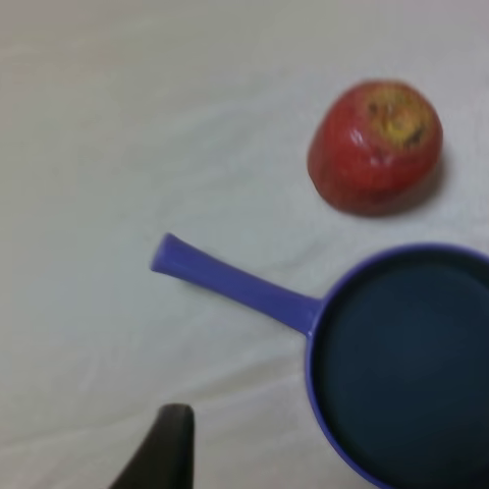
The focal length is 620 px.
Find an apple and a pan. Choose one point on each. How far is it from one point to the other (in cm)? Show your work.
Apple: at (376, 148), depth ≈ 33.6 cm
Pan: at (422, 378), depth ≈ 37.3 cm
Gap in the image plane ≈ 13.7 cm
Depth gap = 37.3 - 33.6 = 3.7 cm
Straight-line distance = √(gap in the image plane² + depth gap²) = √(13.7² + 3.7²) = 14.2 cm
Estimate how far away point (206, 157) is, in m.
0.406
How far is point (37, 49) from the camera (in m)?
0.424
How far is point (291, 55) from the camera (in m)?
0.420
